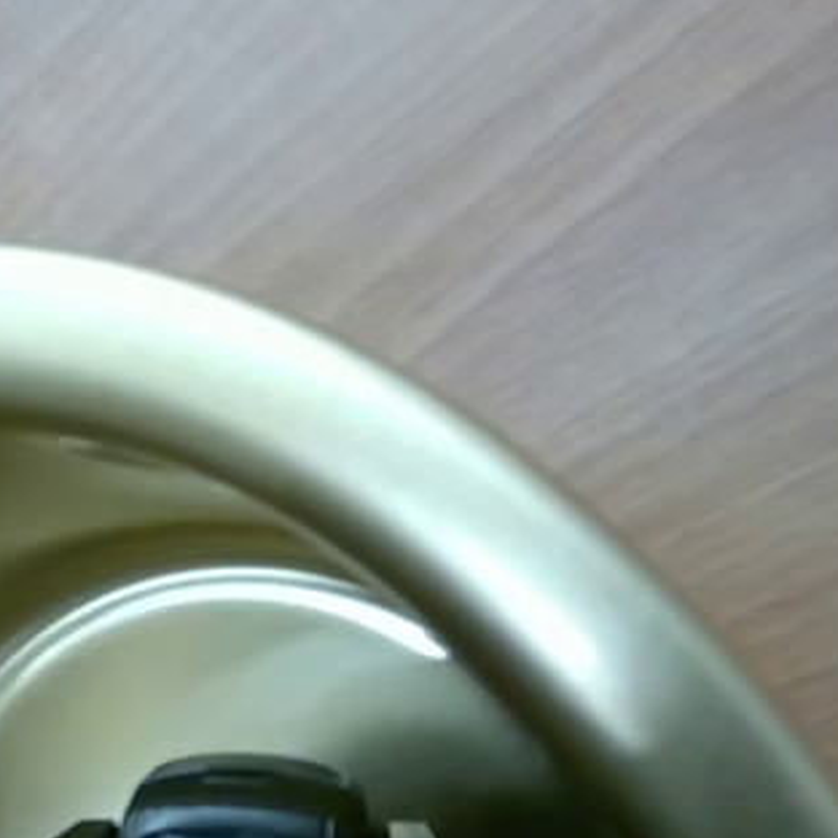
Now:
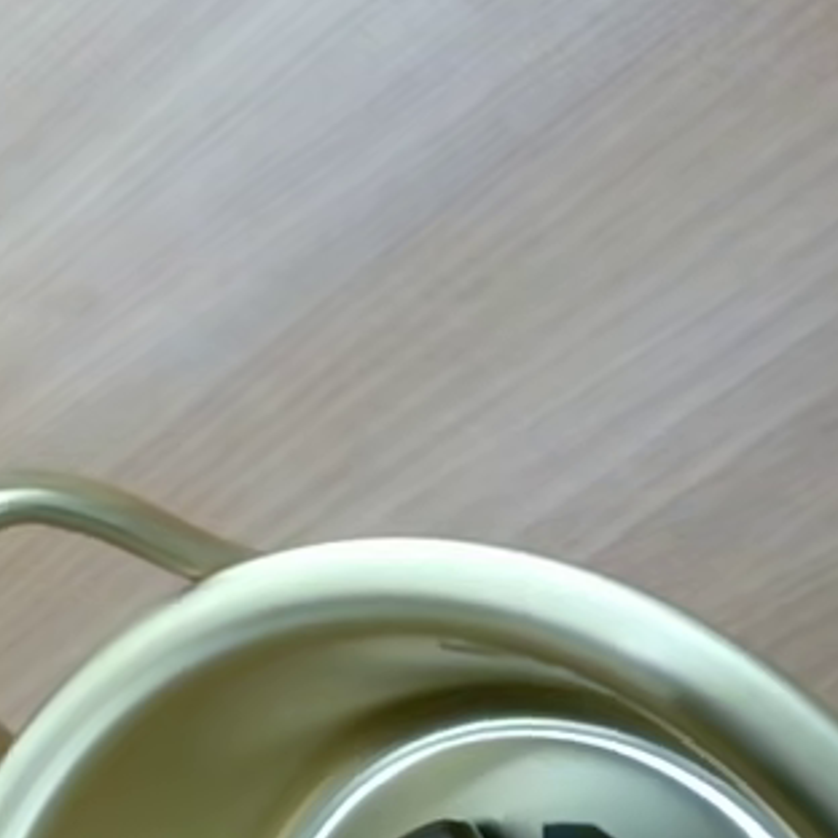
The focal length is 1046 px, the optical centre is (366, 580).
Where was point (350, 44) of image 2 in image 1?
out of view
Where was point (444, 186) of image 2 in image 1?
out of view
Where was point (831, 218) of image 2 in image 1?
out of view
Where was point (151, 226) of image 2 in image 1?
out of view
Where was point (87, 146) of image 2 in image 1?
out of view
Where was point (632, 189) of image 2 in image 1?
out of view
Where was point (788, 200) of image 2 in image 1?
out of view
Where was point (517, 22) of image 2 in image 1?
out of view
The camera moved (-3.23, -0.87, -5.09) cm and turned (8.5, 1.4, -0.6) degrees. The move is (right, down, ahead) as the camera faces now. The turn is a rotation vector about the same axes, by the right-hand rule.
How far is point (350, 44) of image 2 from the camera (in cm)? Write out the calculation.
In image 1: out of view, so can't triangulate
Depth by eye ≈ 22.4 cm
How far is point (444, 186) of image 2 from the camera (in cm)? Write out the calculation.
In image 1: out of view, so can't triangulate
Depth by eye ≈ 20.9 cm
